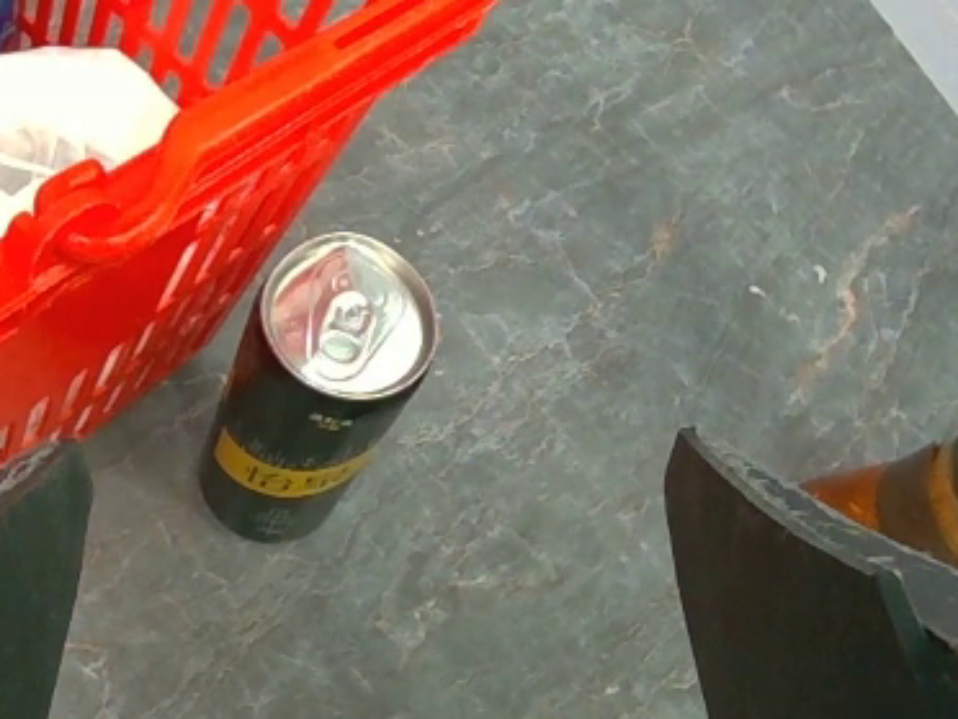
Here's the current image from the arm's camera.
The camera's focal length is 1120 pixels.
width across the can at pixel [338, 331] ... 5.0 centimeters
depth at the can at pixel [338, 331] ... 32.5 centimeters
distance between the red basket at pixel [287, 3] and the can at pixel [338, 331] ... 11.0 centimeters
